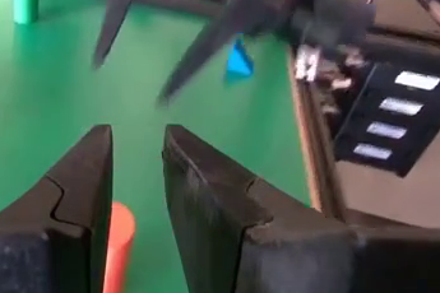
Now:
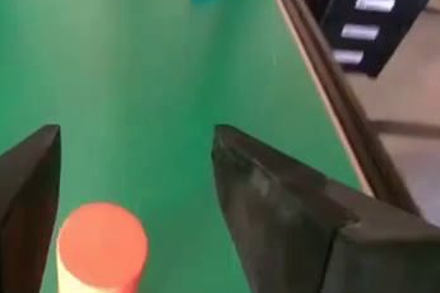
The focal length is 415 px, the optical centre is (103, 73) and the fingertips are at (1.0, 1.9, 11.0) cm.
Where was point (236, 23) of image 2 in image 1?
[253, 105]
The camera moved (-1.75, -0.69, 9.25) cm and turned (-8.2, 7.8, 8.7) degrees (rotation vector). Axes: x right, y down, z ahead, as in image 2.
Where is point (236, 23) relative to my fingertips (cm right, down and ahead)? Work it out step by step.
In image 1: (253, 105)
Lens distortion: small
Without the rotation = (253, 105) rotated by (8.2, -7.8, -8.7) degrees = (191, 27)
Parallax in x = 191 - 236 = -45 px
Pixels from centre = 191 - 103 = 88 px
Depth = (focal length × move right - pixels from centre × move ahead) / parallax = (415 × (-1.75) - 88 × 9.25) / (-45) = (-726.25 - 814) / (-45) = -1540.25 / (-45) = 34.2 cm
Right of the camera = (x - centre x) × depth / focal length = (236 - 103) × 34.2 / 415 = 11.0 cm
Down from the camera = (y - centre y) × depth / focal length = (23 - 73) × 34.2 / 415 = -4.1 cm
From the fingertips = (right, down, depth) - fingertips = (11.0, -4.1, 34.2) - (1.0, 1.9, 11.0) = (10.0, -6.0, 23.2) cm
Between the fingers? no
